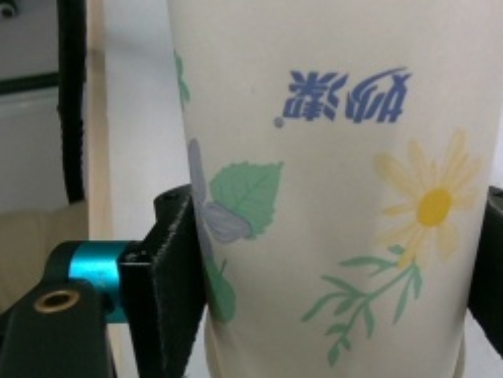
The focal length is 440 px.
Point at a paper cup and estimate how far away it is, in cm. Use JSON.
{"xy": [342, 87], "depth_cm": 6.0}
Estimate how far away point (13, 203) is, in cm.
105.8
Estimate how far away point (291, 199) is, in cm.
6.8
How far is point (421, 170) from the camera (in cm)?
6.6
